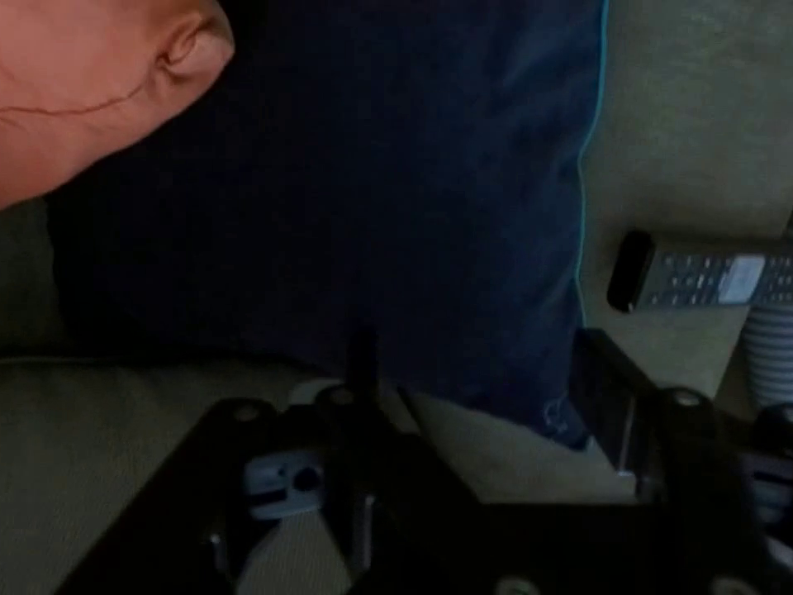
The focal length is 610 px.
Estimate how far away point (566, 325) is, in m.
0.39
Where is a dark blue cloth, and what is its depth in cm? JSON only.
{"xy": [348, 199], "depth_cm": 35.5}
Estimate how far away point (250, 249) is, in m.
0.38
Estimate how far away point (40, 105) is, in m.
0.27
